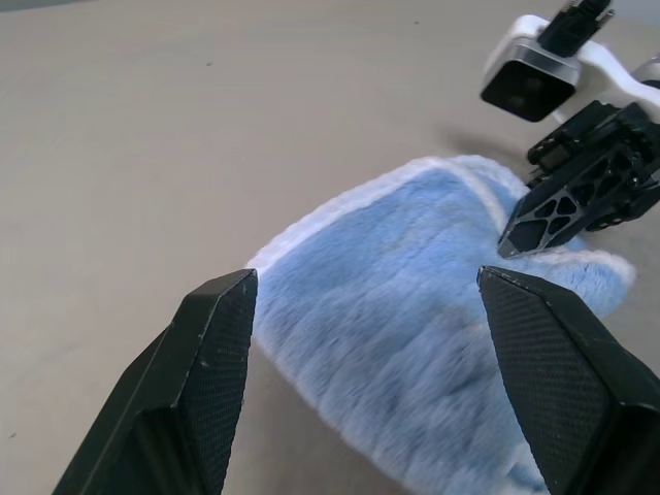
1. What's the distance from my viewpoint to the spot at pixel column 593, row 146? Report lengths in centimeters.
I'd estimate 18.4 centimeters.
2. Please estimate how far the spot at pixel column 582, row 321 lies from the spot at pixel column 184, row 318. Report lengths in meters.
It's about 0.070 meters.
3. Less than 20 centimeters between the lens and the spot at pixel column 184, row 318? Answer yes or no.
yes
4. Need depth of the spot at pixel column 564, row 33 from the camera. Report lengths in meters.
I'd say 0.191 meters.
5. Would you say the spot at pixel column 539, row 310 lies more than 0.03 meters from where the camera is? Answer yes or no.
yes
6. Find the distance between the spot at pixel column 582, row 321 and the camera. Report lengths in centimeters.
7.0 centimeters from the camera.
